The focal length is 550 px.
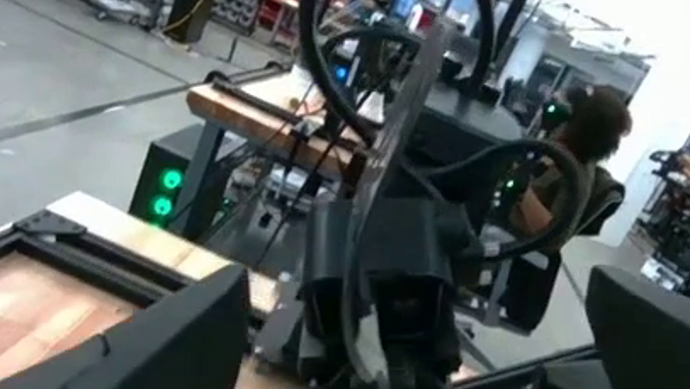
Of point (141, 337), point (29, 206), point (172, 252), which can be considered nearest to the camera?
point (141, 337)

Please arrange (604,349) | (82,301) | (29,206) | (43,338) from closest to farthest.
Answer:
(604,349)
(43,338)
(82,301)
(29,206)

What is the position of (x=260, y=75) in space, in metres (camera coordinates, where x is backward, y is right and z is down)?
(-2.287, -0.340, -0.487)

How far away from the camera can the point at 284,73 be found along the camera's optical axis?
2496 mm

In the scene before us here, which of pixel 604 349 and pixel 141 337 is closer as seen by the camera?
pixel 141 337

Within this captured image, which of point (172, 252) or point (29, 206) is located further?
point (29, 206)

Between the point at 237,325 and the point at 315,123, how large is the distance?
1.768m

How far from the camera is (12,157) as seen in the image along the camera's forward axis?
9.006 feet

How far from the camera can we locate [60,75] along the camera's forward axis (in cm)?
398.4

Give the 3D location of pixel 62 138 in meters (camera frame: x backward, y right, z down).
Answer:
(-3.133, -1.555, -0.309)

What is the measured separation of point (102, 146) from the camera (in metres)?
3.253

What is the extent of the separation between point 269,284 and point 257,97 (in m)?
1.157

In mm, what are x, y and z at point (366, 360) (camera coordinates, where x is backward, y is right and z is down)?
(-197, 8, 60)

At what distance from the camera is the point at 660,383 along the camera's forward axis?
0.266ft

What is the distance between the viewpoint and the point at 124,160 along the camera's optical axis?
3.205m

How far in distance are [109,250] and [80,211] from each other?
4.28 inches

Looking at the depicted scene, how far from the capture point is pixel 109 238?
75.4 cm

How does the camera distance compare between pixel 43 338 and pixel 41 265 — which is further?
pixel 41 265

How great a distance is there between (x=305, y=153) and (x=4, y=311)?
3.920 ft

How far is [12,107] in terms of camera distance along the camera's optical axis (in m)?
3.222

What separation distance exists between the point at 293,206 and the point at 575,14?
3.564 meters

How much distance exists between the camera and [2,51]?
12.862ft
